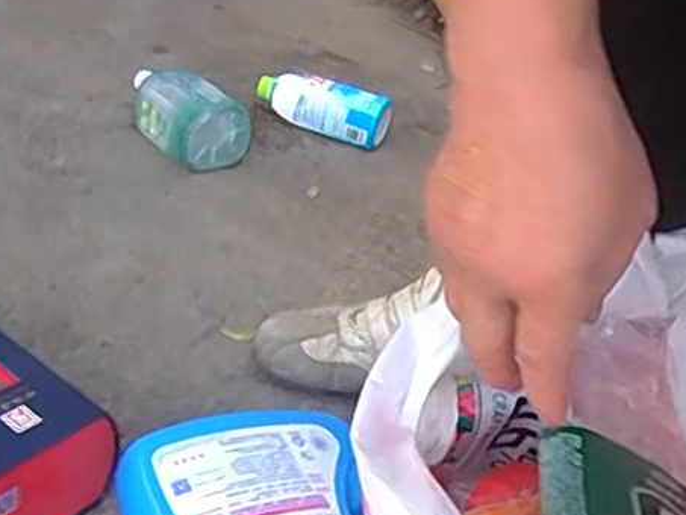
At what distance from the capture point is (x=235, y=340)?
0.773 m

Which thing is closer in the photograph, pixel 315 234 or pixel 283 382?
pixel 283 382

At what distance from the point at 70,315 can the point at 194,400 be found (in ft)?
0.511

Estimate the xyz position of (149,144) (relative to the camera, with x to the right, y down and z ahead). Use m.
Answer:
(-0.252, -0.145, 1.079)

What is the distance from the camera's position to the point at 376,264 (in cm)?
94.0

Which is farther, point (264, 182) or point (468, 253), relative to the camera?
point (264, 182)

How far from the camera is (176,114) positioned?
101.2 centimetres

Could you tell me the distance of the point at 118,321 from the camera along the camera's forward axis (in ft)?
2.510

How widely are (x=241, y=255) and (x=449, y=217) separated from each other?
57.8 cm

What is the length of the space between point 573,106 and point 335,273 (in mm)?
608

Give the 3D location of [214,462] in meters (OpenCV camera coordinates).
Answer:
(-0.082, 0.131, 0.522)

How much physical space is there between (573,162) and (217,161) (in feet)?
2.586

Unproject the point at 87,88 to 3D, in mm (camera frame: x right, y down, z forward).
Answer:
(-379, -249, 1227)

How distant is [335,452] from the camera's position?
0.565 m

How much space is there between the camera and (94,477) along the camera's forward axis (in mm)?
560

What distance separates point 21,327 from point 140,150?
0.397 m

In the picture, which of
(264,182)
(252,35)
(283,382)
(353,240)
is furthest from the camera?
(252,35)

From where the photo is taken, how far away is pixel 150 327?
0.767 metres

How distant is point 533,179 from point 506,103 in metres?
0.028

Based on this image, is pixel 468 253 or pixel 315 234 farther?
pixel 315 234

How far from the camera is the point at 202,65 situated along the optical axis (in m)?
1.389

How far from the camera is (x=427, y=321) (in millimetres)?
462

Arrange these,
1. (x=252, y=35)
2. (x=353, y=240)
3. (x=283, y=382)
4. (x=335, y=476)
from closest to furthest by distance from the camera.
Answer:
(x=335, y=476), (x=283, y=382), (x=353, y=240), (x=252, y=35)
